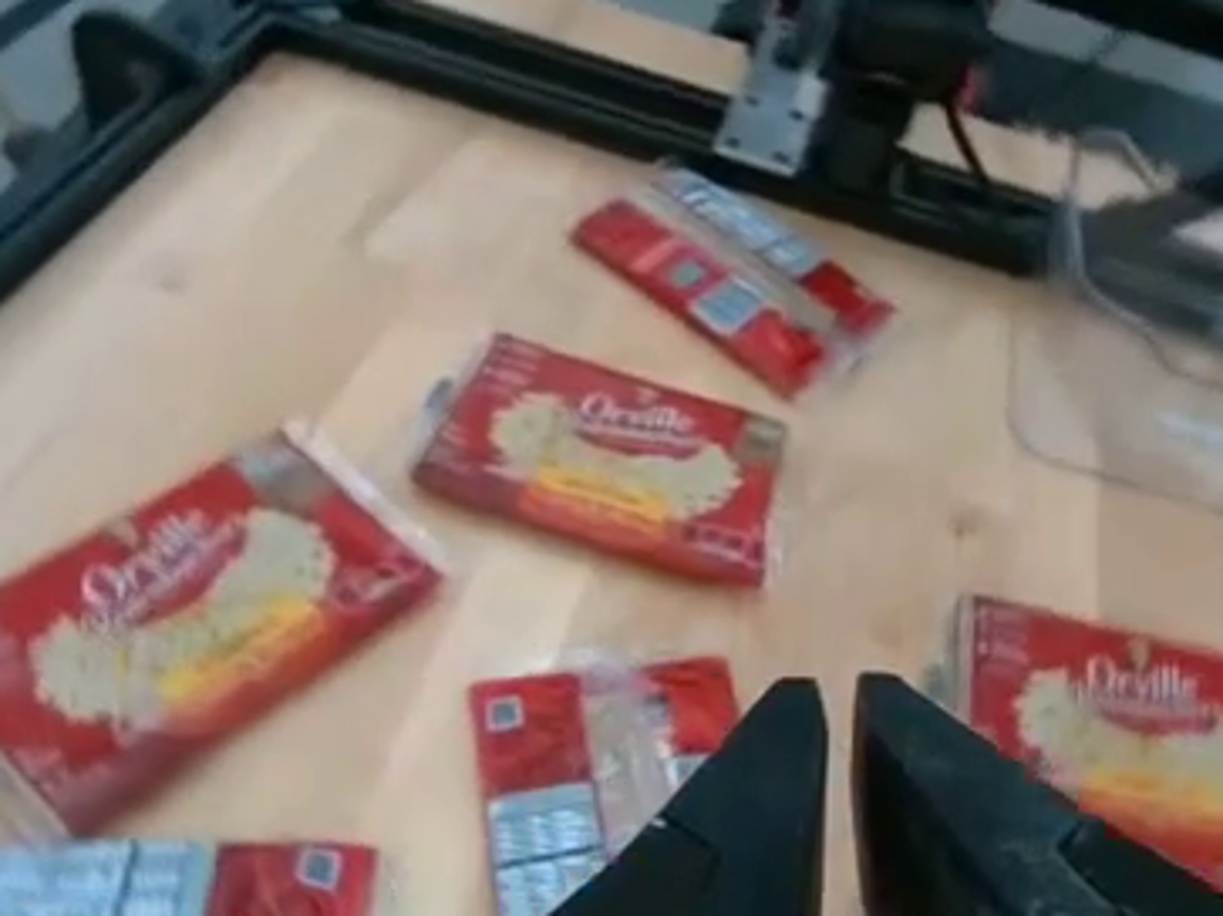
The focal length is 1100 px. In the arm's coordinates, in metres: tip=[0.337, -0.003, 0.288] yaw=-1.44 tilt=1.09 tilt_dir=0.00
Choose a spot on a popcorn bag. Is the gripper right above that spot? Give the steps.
Popcorn bag: at (126, 651)
Where the gripper would land: below the picture
Gap right in the picture ~ -0.171 m
Gap up in the picture ~ 0.169 m
Picture right, in the arm's axes = (cos(yaw), sin(yaw)) = (cos(-1.44), sin(-1.44)) = (0.130, -0.991)
Picture up, in the arm's axes = (-sin(yaw), cos(yaw)) = (0.991, 0.130)
Move = gap right * picture right + gap up * picture up = -0.171 * (0.130, -0.991) + 0.169 * (0.991, 0.130) = (0.145, 0.191) m
Target = tip + move = (0.337, -0.003) + (0.145, 0.191) = (0.482, 0.188) m
Distance to move = sqrt(0.145**2 + 0.191**2) = 0.240 m
Lined up (within 0.02 m)? 0.240 >= 0.02, so no
